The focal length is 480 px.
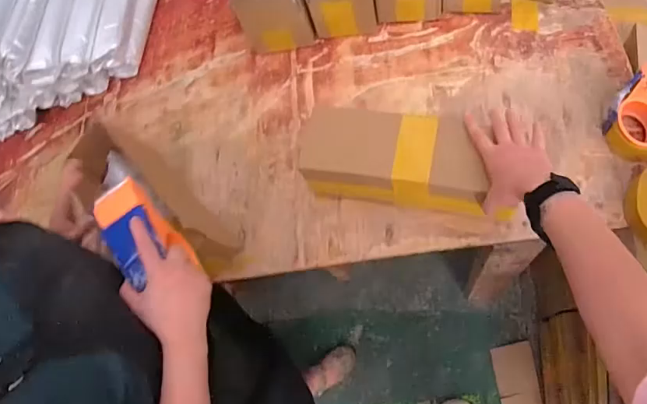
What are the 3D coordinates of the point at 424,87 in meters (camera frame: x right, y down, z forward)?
(0.156, -0.188, 0.745)

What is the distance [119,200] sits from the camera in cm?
52.0

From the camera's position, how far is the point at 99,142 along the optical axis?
710mm

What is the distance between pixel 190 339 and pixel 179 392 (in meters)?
0.06

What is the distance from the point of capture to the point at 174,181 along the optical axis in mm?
815

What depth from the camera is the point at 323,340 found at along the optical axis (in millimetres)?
1443

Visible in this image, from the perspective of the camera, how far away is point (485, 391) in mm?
1288

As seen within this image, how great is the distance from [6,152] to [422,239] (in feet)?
3.39

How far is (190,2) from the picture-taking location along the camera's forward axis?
3.190ft

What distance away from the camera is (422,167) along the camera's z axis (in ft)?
1.97

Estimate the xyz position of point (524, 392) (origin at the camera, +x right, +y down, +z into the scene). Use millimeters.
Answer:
(588, 551, 1239)

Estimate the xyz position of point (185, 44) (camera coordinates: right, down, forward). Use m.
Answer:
(-0.286, -0.328, 0.923)

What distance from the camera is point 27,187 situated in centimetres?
95.2

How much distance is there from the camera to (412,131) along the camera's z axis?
61.5cm
